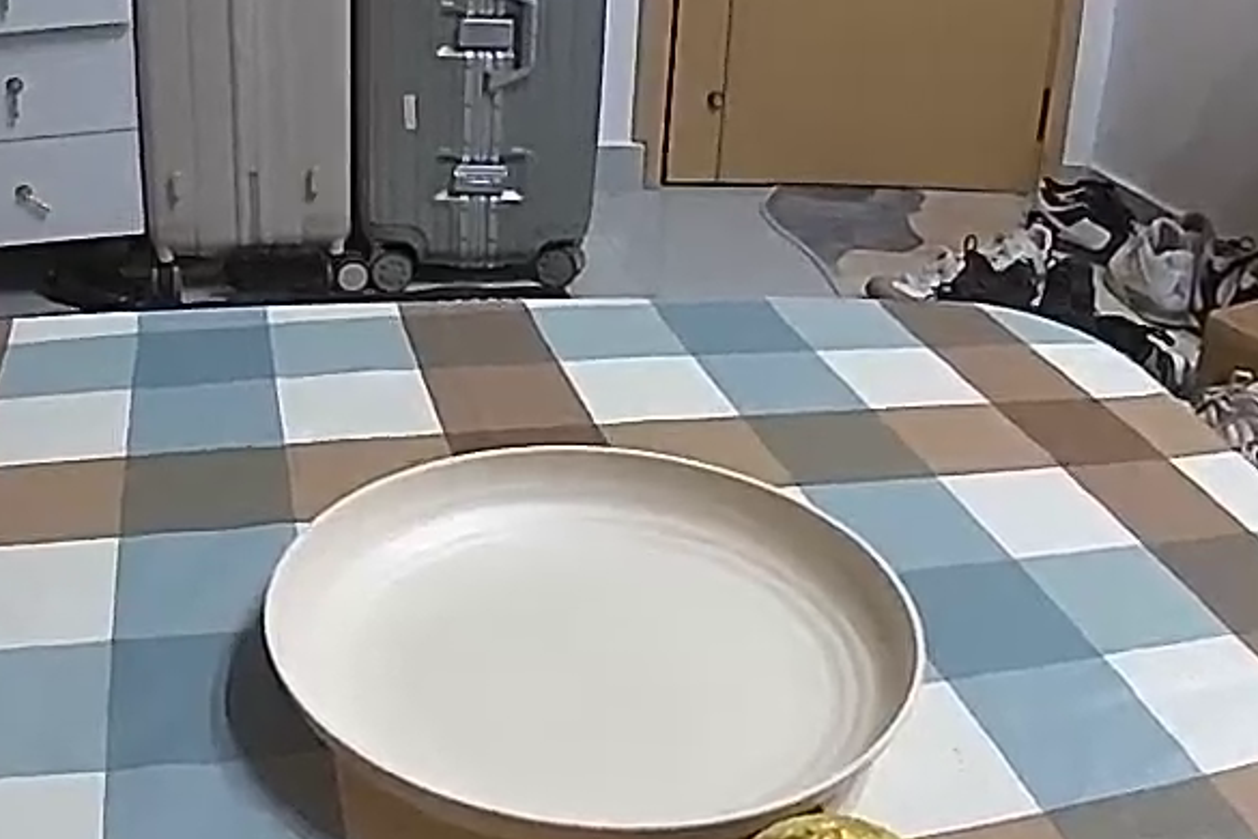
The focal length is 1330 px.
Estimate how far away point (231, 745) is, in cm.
37.6
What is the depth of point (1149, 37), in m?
2.306
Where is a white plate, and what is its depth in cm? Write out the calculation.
Location: (581, 650)
Opposite edges: (269, 648), (921, 648)
Span in the image = 921 - 269 = 652 px
True span ≈ 19.7 cm
Distance from the camera = focal length · true span / span in the image = 1330 · 19.7 / 652 = 40.2 cm
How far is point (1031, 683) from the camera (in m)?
0.412
